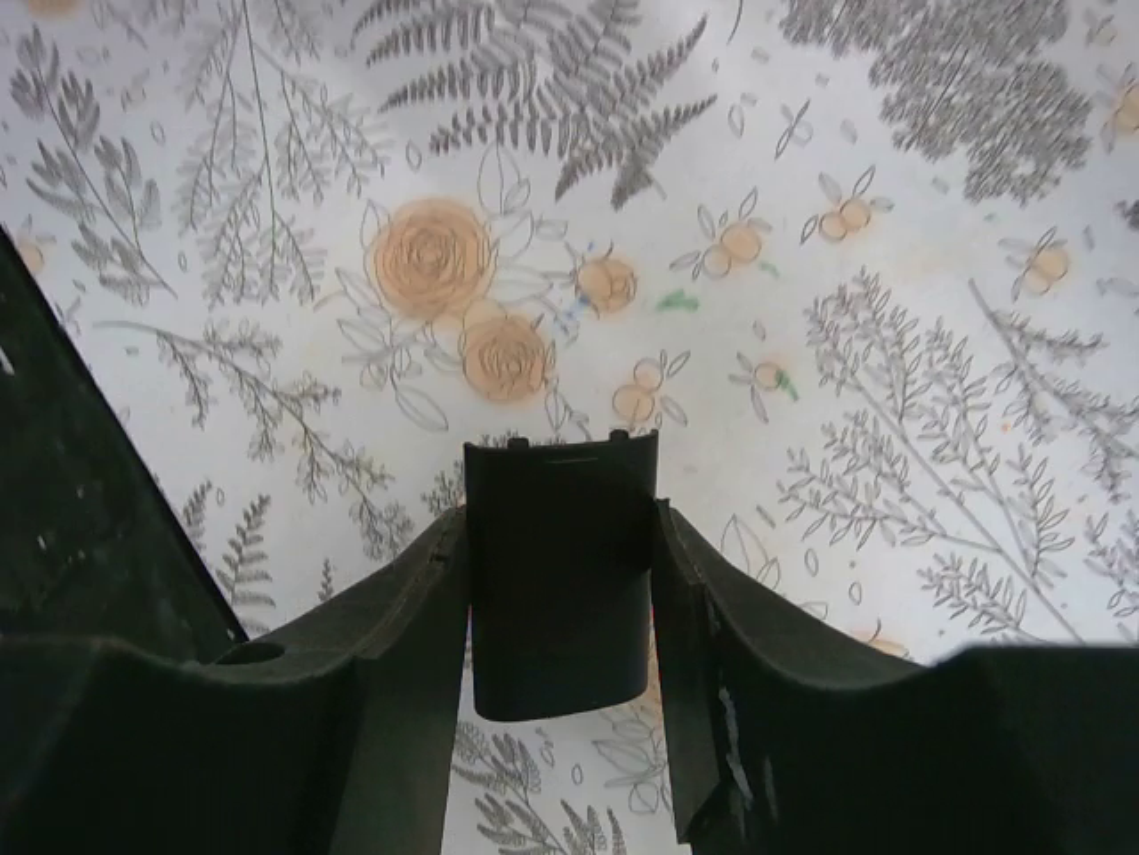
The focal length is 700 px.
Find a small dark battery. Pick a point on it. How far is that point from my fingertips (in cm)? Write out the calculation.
Where the fingertips would meet: at (563, 525), depth: about 14.9 cm
Small dark battery: at (559, 515), depth: about 15.1 cm
Ahead = object depth - fingertip depth = 15.1 - 14.9 = 0.2 cm
Right of the fingertips: about -0.1 cm
Down from the fingertips: about -0.2 cm
Distance = sqrt(ahead^2 + right^2 + down^2) = sqrt(0.2^2 + (-0.1)^2 + (-0.2)^2) = 0.3 cm
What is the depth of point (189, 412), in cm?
22.4
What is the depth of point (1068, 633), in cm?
20.0
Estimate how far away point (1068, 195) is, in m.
0.21
